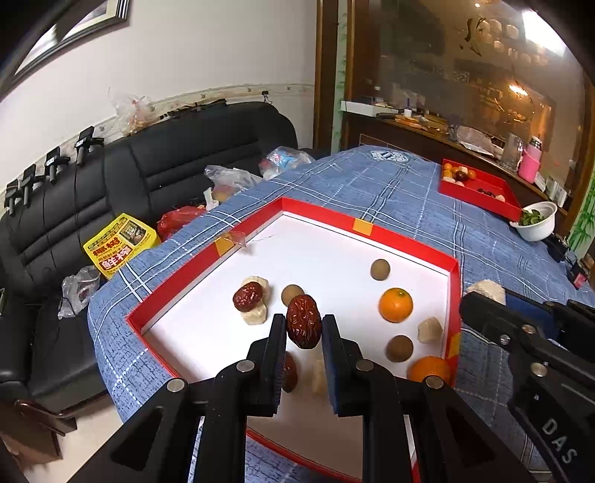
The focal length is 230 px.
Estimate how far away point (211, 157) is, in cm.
98.2
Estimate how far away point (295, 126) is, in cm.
139.8
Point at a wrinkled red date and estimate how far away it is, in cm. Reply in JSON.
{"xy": [304, 324], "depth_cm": 11.5}
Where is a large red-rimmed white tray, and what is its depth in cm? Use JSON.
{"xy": [323, 250], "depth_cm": 27.6}
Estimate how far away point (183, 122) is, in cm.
85.1
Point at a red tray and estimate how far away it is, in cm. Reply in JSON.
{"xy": [490, 205], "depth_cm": 39.1}
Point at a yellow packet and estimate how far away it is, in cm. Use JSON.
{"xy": [126, 235], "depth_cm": 62.8}
